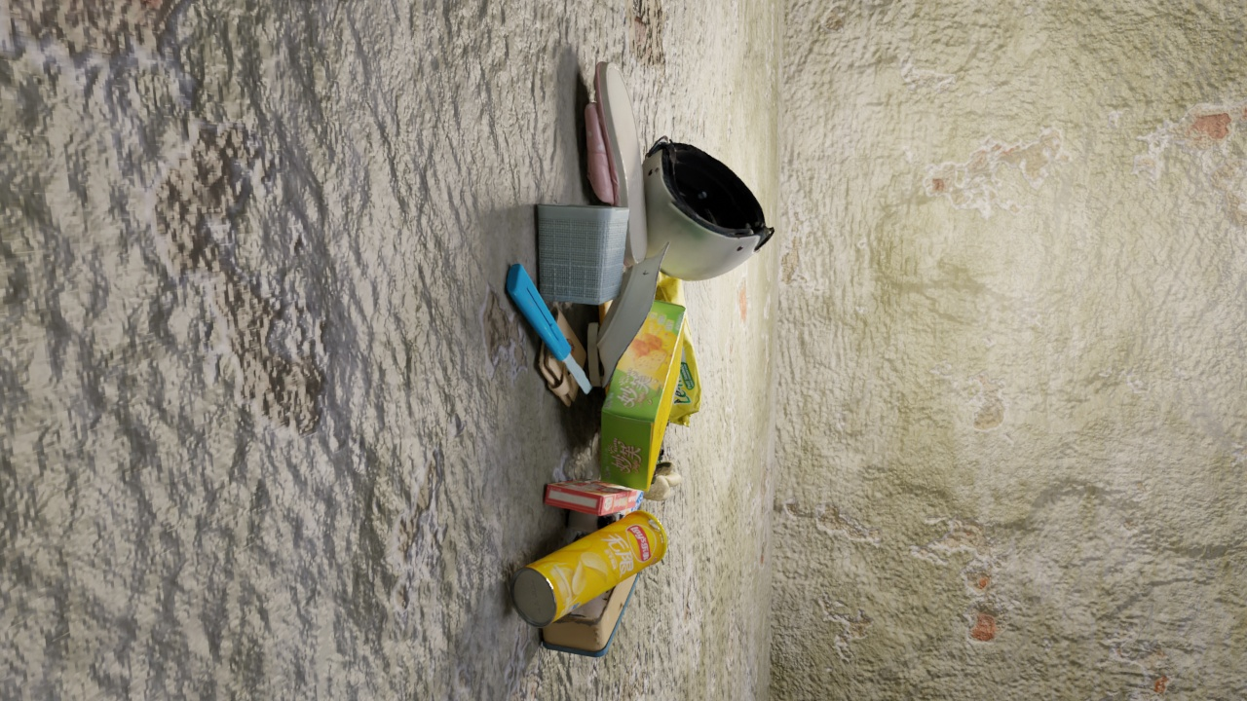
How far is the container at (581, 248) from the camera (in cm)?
104.3
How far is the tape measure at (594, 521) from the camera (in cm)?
116.0
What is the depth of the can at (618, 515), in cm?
127.1
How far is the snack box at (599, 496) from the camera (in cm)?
113.7
